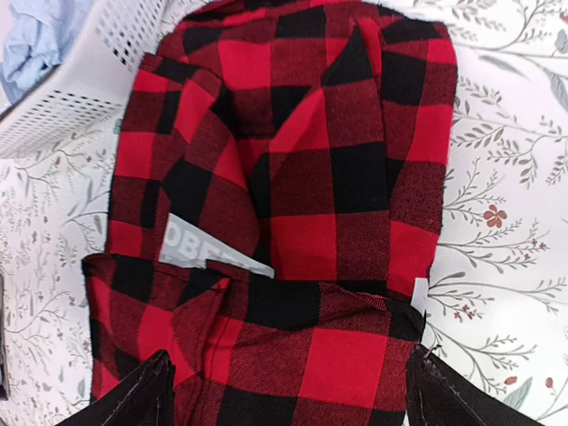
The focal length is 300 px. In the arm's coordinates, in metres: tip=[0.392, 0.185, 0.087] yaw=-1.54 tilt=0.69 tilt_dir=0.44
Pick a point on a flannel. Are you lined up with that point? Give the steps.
Flannel: at (287, 124)
Spot straight below the gripper: (321, 334)
Offset right in the picture ≈ -0.016 m
Offset up in the picture ≈ 0.116 m
Picture right, in the arm's axes = (cos(yaw), sin(yaw)) = (cos(-1.54), sin(-1.54)) = (0.031, -1.000)
Picture up, in the arm's axes = (-sin(yaw), cos(yaw)) = (1.000, 0.031)
Move = offset right * picture right + offset up * picture up = -0.016 * (0.031, -1.000) + 0.116 * (1.000, 0.031) = (0.116, 0.020) m
Target = tip + move = (0.392, 0.185) + (0.116, 0.020) = (0.508, 0.205) m
Distance to move = sqrt(0.116^2 + 0.020^2) = 0.118 m
Lined up (within 0.02 m)? 0.118 >= 0.02, so no
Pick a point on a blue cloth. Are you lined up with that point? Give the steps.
Blue cloth: at (56, 17)
Spot straight below the gripper: (321, 334)
Offset right in the picture ≈ -0.245 m
Offset up in the picture ≈ 0.281 m
Picture right, in the arm's axes = (cos(yaw), sin(yaw)) = (cos(-1.54), sin(-1.54)) = (0.031, -1.000)
Picture up, in the arm's axes = (-sin(yaw), cos(yaw)) = (1.000, 0.031)
Move = offset right * picture right + offset up * picture up = -0.245 * (0.031, -1.000) + 0.281 * (1.000, 0.031) = (0.273, 0.254) m
Target = tip + move = (0.392, 0.185) + (0.273, 0.254) = (0.665, 0.439) m
Distance to move = sqrt(0.273^2 + 0.254^2) = 0.373 m
Lined up (within 0.02 m)? 0.373 >= 0.02, so no
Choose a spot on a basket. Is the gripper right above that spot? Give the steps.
Basket: at (90, 88)
Spot straight below the gripper: (321, 334)
Offset right in the picture ≈ -0.168 m
Offset up in the picture ≈ 0.170 m
Picture right, in the arm's axes = (cos(yaw), sin(yaw)) = (cos(-1.54), sin(-1.54)) = (0.031, -1.000)
Picture up, in the arm's axes = (-sin(yaw), cos(yaw)) = (1.000, 0.031)
Move = offset right * picture right + offset up * picture up = -0.168 * (0.031, -1.000) + 0.170 * (1.000, 0.031) = (0.165, 0.173) m
Target = tip + move = (0.392, 0.185) + (0.165, 0.173) = (0.557, 0.358) m
Distance to move = sqrt(0.165^2 + 0.173^2) = 0.239 m
Lined up (within 0.02 m)? 0.239 >= 0.02, so no
